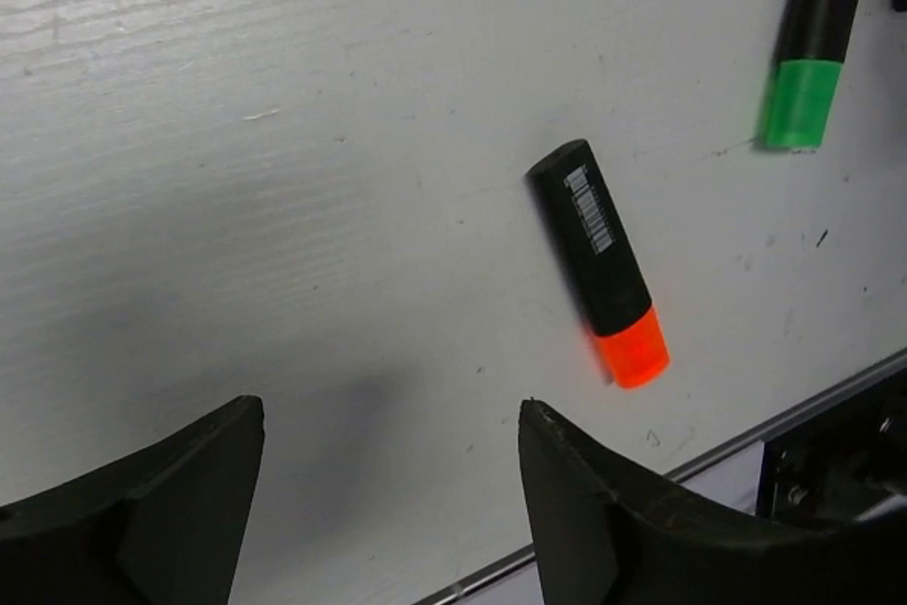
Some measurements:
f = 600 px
how much distance between gripper fingers and the orange highlighter at pixel (599, 263)
A) 11.3 centimeters B) 5.7 centimeters

A) 11.3 centimeters

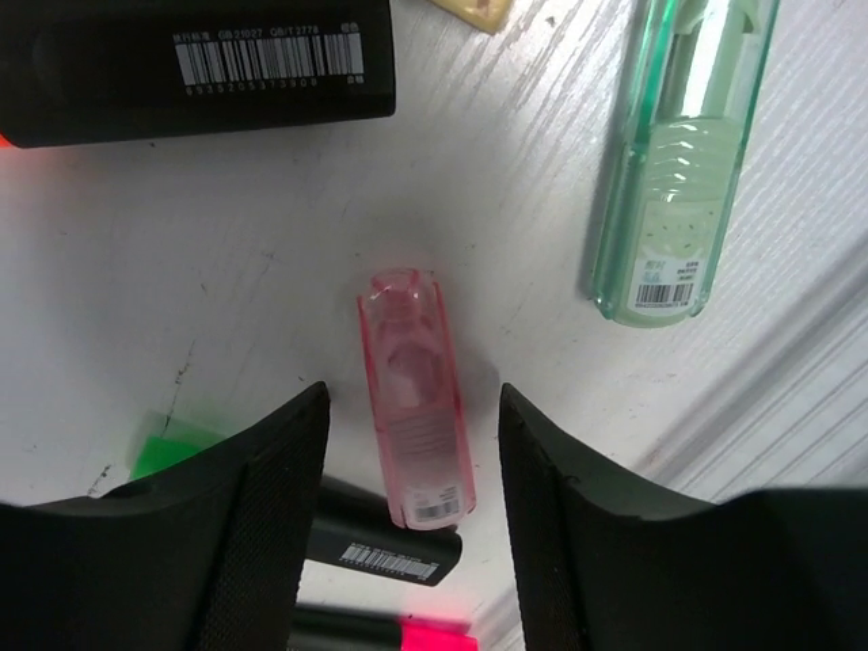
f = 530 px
how much distance between gripper fingers and the pastel green highlighter at pixel (682, 149)
A) 19.3 centimeters B) 13.1 centimeters C) 8.9 centimeters

C) 8.9 centimeters

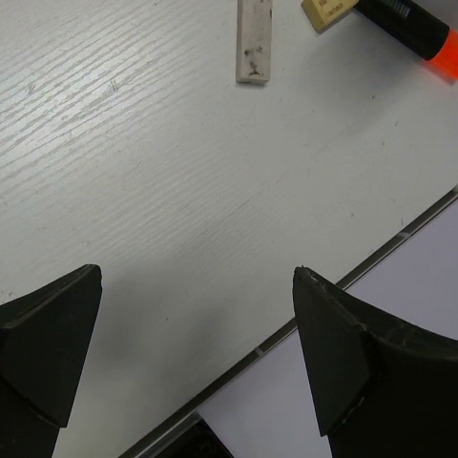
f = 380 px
how much distance between gripper fingers and the grey eraser at pixel (255, 40)
A) 7.4 centimeters B) 11.3 centimeters C) 17.2 centimeters

C) 17.2 centimeters

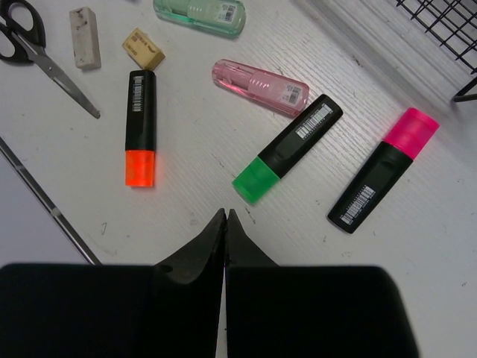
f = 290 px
how much distance between gripper fingers and the green-capped at pixel (290, 148)
A) 48.3 centimeters B) 5.0 centimeters C) 10.6 centimeters D) 22.6 centimeters

C) 10.6 centimeters

